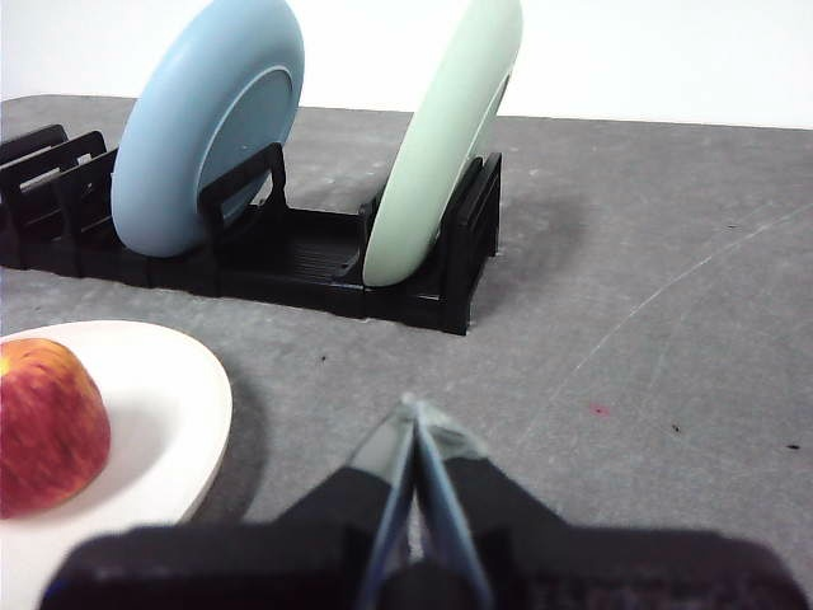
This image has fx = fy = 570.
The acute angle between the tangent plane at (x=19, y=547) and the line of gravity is 84 deg.
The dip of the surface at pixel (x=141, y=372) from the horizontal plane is 34 deg.
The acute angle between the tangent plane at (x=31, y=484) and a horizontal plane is 86 deg.
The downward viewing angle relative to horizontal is 34 deg.
